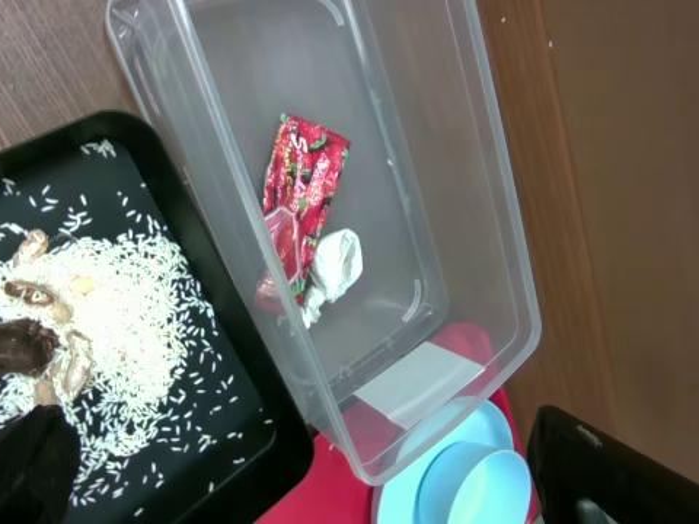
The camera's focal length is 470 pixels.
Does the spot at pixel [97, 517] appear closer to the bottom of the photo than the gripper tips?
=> Yes.
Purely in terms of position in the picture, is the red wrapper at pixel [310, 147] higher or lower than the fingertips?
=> The red wrapper at pixel [310, 147] is higher in the picture.
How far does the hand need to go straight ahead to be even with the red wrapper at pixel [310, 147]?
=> 10.4 inches in the pointing direction.
